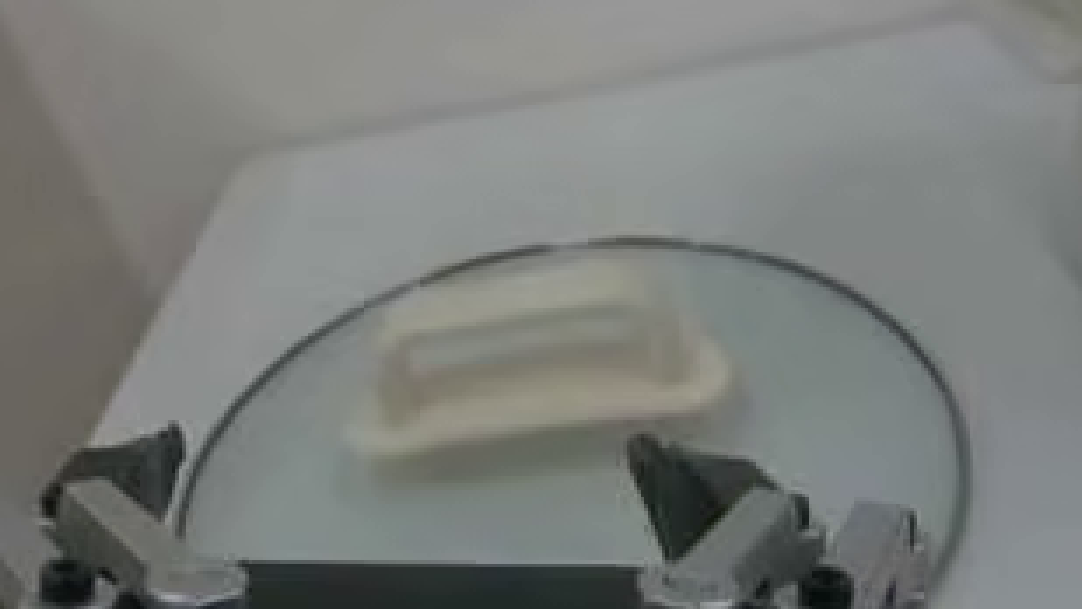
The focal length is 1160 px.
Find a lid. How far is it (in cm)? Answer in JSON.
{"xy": [842, 414], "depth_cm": 40.3}
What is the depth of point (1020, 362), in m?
0.403
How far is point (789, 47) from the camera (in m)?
0.696
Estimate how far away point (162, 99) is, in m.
0.782
